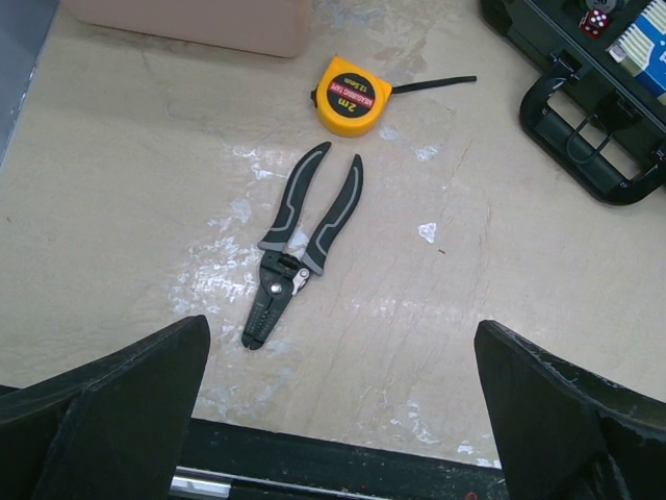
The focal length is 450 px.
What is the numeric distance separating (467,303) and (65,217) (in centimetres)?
32.9

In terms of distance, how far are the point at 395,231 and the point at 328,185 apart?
69mm

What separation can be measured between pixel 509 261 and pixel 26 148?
15.89 inches

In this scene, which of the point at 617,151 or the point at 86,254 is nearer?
the point at 86,254

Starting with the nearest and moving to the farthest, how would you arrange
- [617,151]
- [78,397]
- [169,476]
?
[78,397]
[169,476]
[617,151]

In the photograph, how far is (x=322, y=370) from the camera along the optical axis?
356 mm

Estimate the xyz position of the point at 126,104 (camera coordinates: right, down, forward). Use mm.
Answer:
(-168, -119, 377)

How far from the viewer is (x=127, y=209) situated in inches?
14.35

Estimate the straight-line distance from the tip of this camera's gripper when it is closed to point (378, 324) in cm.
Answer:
22.2

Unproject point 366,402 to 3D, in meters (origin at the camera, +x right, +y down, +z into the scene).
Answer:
(0.027, 0.121, 0.354)

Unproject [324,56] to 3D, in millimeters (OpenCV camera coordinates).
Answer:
(-7, -170, 396)

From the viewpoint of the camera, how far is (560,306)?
0.377 m

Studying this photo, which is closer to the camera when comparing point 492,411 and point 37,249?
point 492,411

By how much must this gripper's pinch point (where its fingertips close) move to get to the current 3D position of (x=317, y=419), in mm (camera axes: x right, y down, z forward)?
(-14, 106, 201)

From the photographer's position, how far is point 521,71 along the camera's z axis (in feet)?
1.340

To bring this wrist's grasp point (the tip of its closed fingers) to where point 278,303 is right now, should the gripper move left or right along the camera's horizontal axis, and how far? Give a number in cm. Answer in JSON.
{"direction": "left", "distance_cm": 4.5}

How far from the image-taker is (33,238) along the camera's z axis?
14.03 inches

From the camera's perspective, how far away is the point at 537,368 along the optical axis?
0.312ft

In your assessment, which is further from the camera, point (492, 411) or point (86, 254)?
point (86, 254)

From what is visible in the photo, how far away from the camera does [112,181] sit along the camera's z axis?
36.7 centimetres

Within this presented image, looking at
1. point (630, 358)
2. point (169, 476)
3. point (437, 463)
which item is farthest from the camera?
point (630, 358)

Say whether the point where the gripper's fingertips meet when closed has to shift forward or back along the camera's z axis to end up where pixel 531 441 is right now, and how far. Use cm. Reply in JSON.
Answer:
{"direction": "back", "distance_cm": 5.1}

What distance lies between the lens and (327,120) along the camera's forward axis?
37.1 centimetres

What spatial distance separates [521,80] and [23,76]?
429 millimetres

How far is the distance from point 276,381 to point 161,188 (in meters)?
0.179

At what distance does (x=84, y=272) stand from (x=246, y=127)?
0.169 meters

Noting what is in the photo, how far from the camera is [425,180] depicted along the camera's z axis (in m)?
0.386
